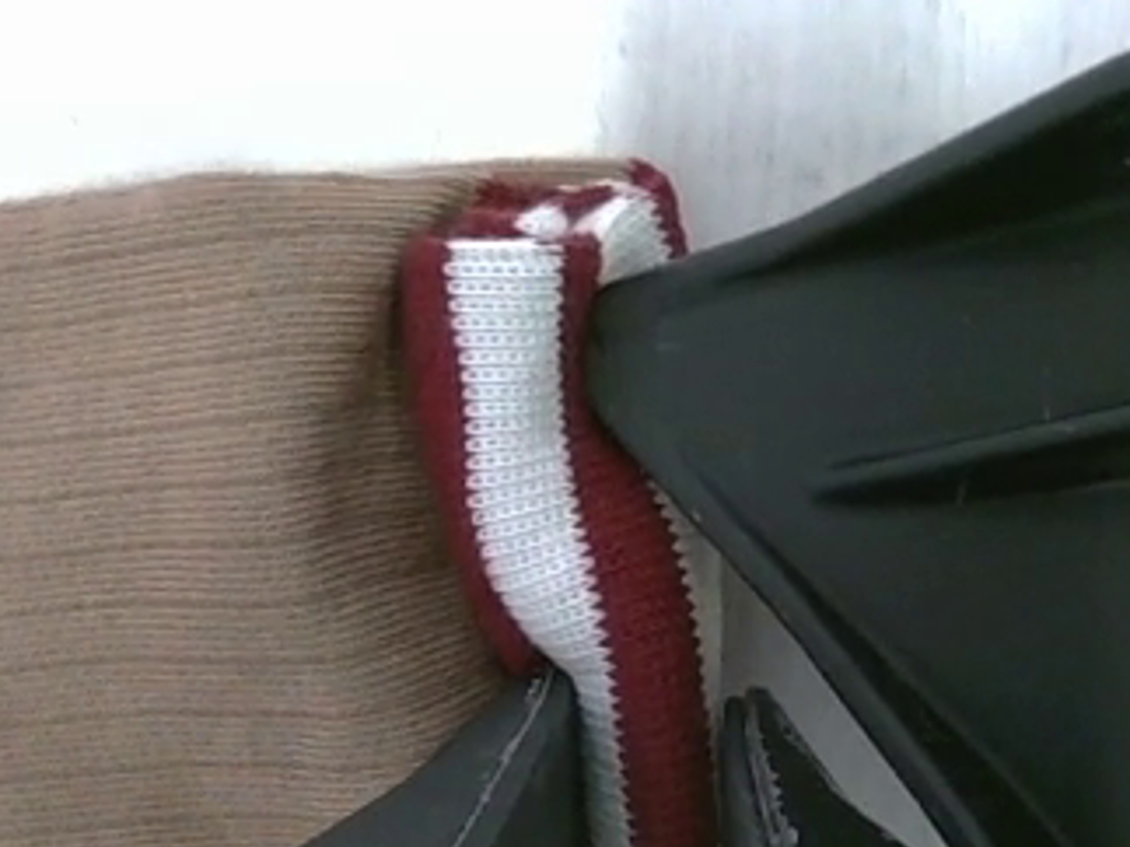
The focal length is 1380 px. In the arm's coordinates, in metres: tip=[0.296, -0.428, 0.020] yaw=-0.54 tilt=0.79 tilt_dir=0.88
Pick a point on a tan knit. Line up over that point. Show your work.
Tan knit: pixel (19, 596)
Where the gripper would land: (646, 709)
Error right in the picture ~ -0.061 m
Error up in the picture ~ 0.015 m
Picture right, in the arm's axes = (cos(yaw), sin(yaw)) = (cos(-0.54), sin(-0.54)) = (0.858, -0.514)
Picture up, in the arm's axes = (-sin(yaw), cos(yaw)) = (0.514, 0.858)
Move = error right * picture right + error up * picture up = -0.061 * (0.858, -0.514) + 0.015 * (0.514, 0.858) = (-0.045, 0.044) m
Goal = tip + move = (0.296, -0.428) + (-0.045, 0.044) = (0.251, -0.384) m
Length of the move = sqrt((-0.045)**2 + 0.044**2) = 0.063 m
Lined up before the move (within 0.02 m)? 0.063 >= 0.02, so no
